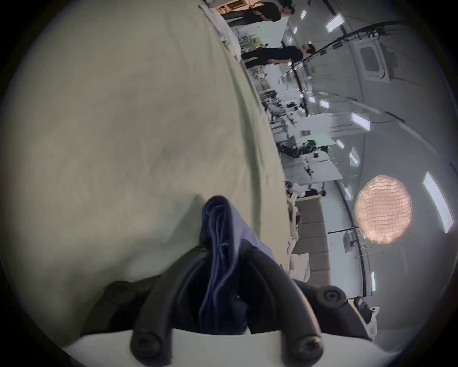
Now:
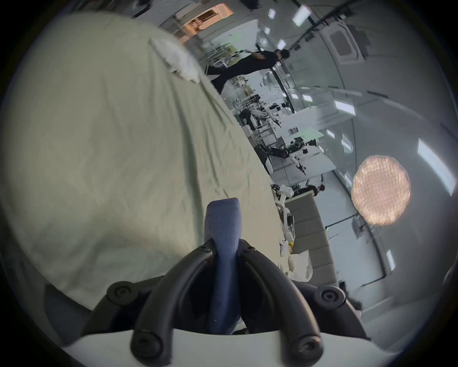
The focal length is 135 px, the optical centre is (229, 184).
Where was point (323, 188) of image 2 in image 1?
[323, 195]
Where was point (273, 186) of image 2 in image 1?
[286, 183]
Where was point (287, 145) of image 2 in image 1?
[298, 146]
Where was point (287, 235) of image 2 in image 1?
[293, 234]
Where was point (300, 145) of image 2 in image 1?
[312, 148]
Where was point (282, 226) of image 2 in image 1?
[289, 224]
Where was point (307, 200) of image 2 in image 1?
[314, 203]
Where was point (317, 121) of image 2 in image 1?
[330, 129]
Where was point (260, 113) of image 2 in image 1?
[276, 109]
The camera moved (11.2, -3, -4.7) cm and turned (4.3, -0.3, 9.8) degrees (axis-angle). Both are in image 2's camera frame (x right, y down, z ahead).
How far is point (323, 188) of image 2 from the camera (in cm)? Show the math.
In image 1: (323, 195)
Lens distortion: too large to triangulate
Depth ≈ 402.2 cm
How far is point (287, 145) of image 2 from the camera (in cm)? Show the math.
In image 1: (298, 146)
Lens distortion: too large to triangulate
Depth ≈ 295.1 cm
